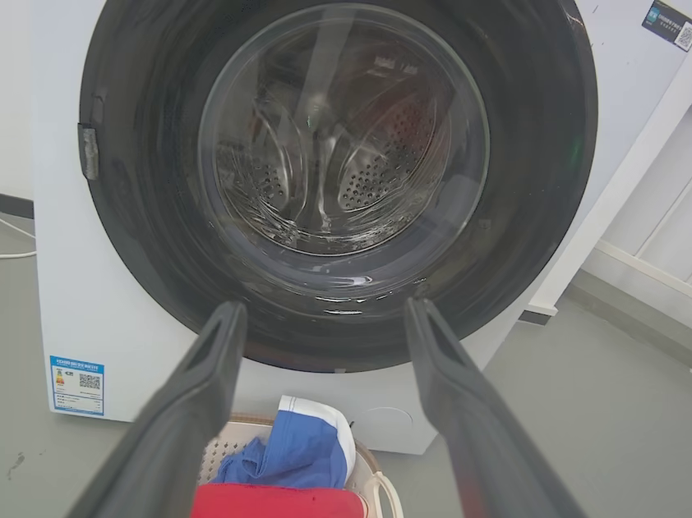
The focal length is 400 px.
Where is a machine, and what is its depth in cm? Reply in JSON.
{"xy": [316, 161], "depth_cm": 46.4}
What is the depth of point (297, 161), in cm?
46.0
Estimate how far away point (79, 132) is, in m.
0.35
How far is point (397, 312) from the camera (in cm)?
49.4
